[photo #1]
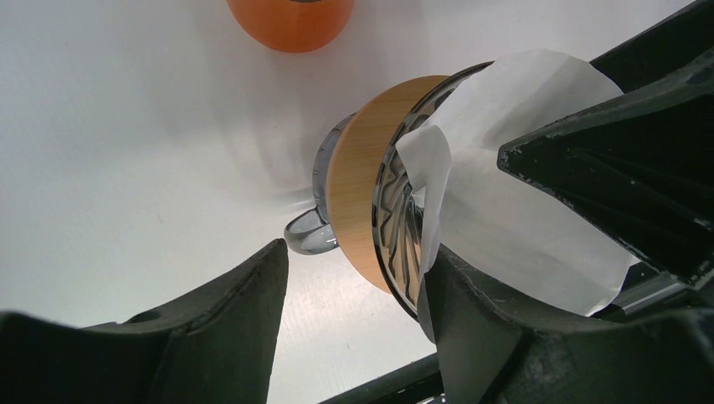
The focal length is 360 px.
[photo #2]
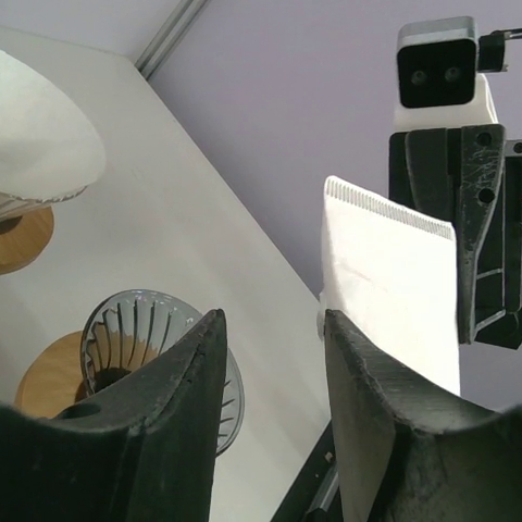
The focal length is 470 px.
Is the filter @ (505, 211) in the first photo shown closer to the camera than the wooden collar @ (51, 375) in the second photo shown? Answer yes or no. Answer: Yes.
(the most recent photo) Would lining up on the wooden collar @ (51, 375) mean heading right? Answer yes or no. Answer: No.
